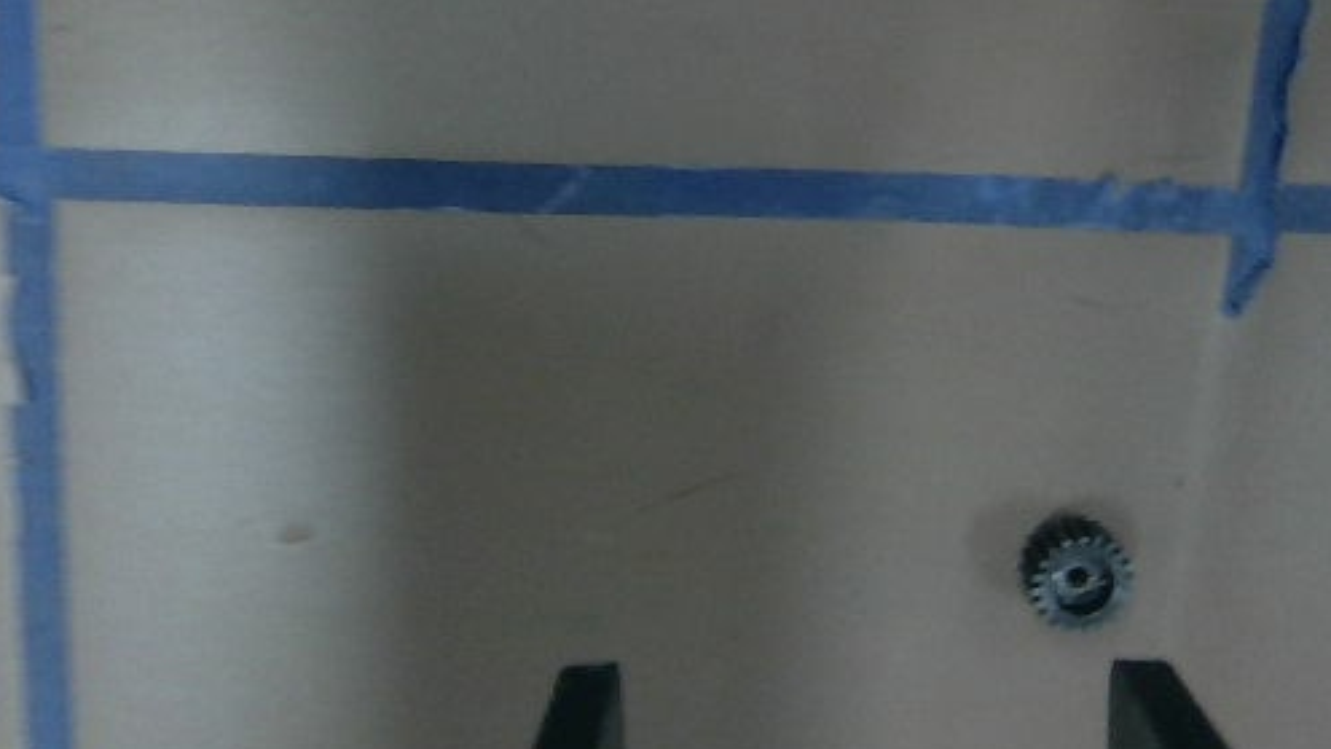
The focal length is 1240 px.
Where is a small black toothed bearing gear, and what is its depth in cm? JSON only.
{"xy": [1077, 573], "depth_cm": 26.4}
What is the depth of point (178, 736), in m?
0.27
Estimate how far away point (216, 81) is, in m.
0.24
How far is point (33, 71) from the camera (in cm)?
23.5
